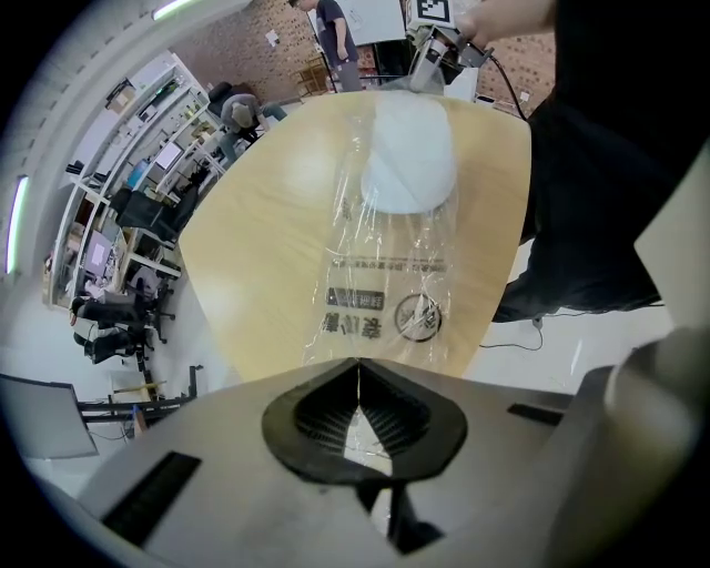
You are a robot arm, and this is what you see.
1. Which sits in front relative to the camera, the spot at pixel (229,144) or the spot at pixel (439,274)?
the spot at pixel (439,274)
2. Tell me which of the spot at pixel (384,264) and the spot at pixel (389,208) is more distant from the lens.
the spot at pixel (389,208)
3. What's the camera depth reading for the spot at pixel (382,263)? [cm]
14.1 cm
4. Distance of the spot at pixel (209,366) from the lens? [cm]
105.8 cm
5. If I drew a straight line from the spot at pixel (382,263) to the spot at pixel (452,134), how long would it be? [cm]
24.1 cm
